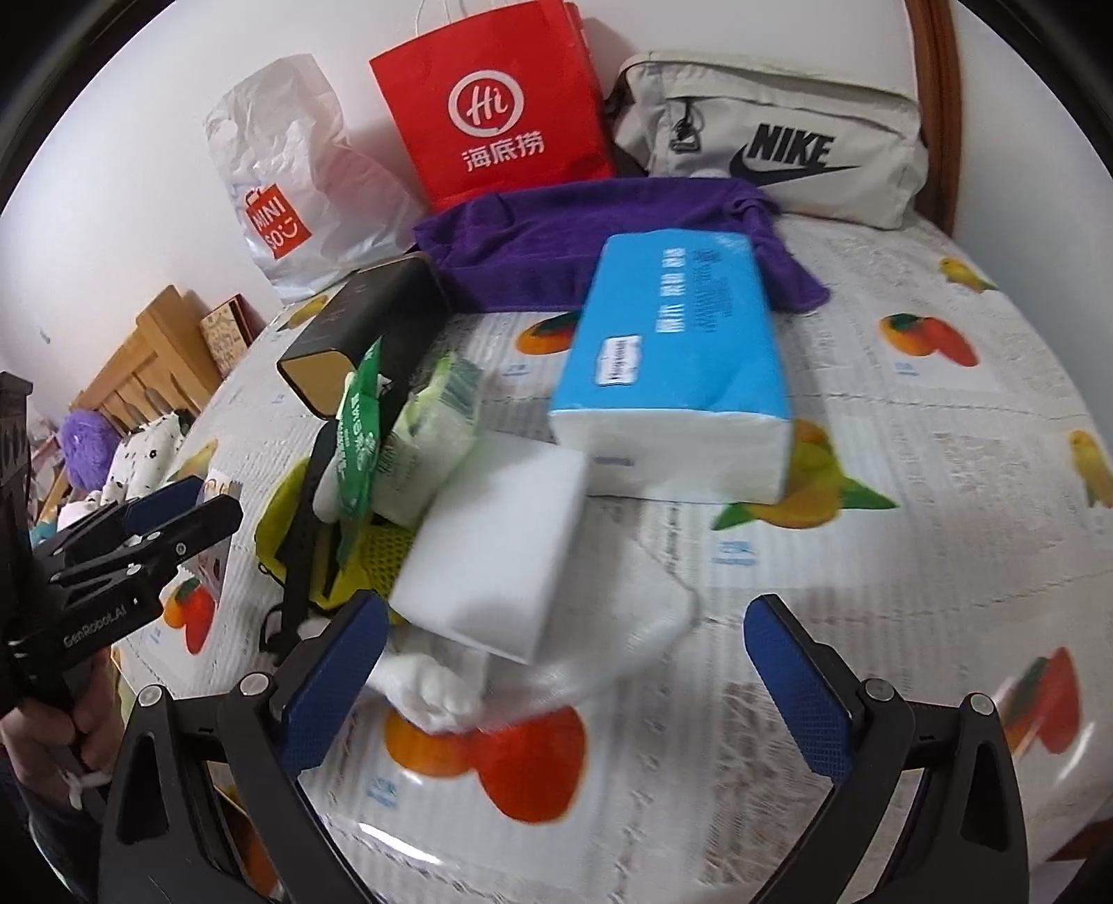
1. Find the depth of the purple towel located at [527, 249]. Measure in inches.
about 14.5 in
2. What distance separates the grey Nike bag located at [786, 145] from the camera (inches)?
about 11.1 in
3. What's the depth to the white foam block located at [485, 563] (inches)?
about 5.5 in
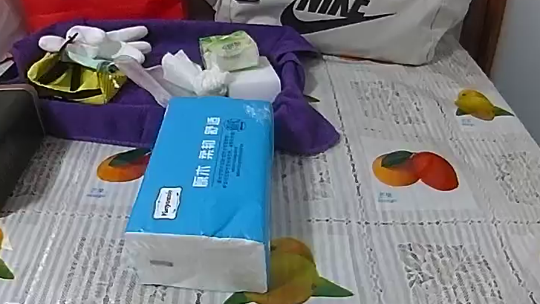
4. Find the depth of the purple cloth located at [129, 120]. Measure in inches.
about 16.4 in
5. What distance separates the blue tissue pack located at [199, 214] from the camera (inches)?
about 11.1 in
6. What's the depth to the small green tissue packet located at [228, 53] (inches)?
about 17.2 in
